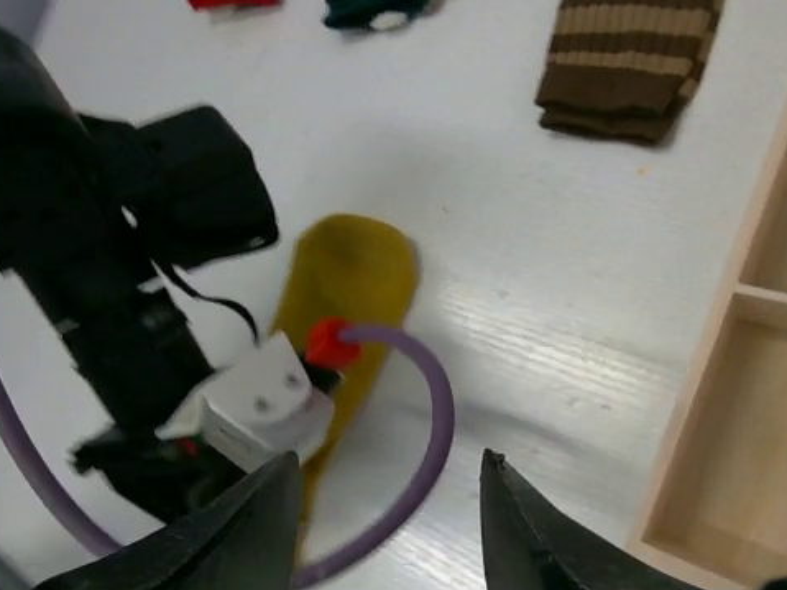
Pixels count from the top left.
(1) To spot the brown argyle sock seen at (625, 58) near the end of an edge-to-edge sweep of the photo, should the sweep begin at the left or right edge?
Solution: left
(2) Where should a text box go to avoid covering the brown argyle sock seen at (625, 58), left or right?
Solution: left
